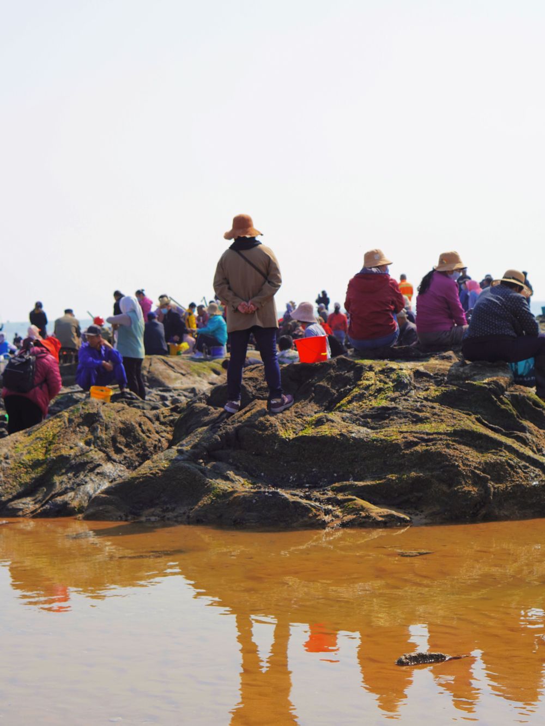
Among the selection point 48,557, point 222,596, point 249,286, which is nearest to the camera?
point 222,596

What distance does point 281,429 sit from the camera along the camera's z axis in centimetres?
849

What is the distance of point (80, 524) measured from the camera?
315 inches

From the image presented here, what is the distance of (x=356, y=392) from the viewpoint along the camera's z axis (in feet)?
29.7

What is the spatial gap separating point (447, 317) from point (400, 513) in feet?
12.9

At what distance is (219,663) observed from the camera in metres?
4.10

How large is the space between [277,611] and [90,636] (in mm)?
1015

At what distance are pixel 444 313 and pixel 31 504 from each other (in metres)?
5.18

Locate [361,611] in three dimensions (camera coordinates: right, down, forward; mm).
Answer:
(478, 1332, 4844)

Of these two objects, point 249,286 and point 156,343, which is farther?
point 156,343

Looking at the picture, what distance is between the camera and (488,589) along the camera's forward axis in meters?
5.18

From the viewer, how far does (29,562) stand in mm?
6352

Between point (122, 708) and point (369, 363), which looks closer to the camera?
point (122, 708)

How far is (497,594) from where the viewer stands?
5051mm

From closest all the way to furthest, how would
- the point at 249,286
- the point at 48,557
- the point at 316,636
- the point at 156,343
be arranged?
the point at 316,636
the point at 48,557
the point at 249,286
the point at 156,343

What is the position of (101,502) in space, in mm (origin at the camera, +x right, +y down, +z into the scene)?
(-1563, 1282, 8266)

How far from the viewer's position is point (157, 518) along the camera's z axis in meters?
7.96

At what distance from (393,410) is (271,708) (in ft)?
17.3

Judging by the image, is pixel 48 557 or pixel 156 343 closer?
pixel 48 557

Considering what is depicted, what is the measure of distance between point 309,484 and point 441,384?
2.01 meters

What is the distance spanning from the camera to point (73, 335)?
22.6 meters

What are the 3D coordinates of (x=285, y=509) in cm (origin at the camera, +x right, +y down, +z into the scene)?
(11, 121, 745)

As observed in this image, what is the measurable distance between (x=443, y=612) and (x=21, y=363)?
272 inches
